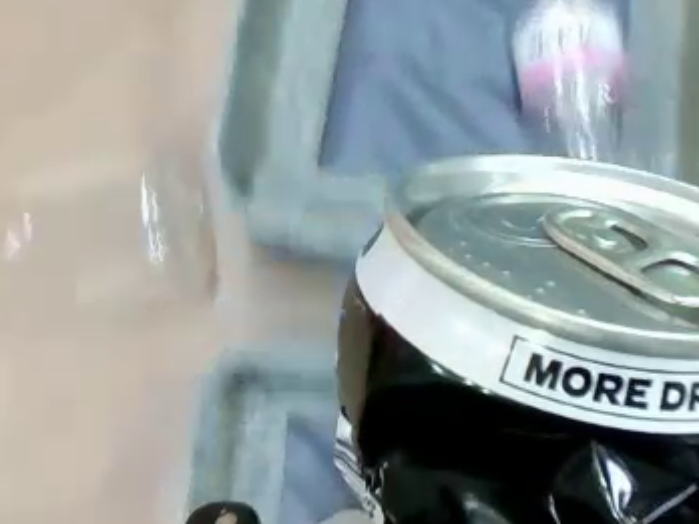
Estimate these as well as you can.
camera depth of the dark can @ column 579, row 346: 91 millimetres
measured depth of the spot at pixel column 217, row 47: 401 millimetres
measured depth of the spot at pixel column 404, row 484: 105 millimetres
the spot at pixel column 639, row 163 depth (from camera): 359 millimetres
